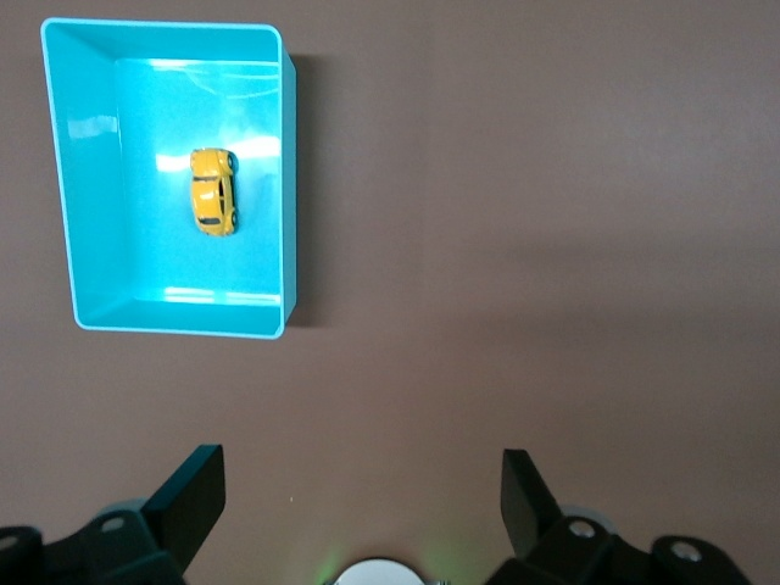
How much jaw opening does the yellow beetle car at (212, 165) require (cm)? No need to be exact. It measures about 5 cm.
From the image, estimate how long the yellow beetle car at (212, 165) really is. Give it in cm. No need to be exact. Around 10 cm long.
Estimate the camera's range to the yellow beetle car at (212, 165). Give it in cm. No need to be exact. Maybe 56 cm.
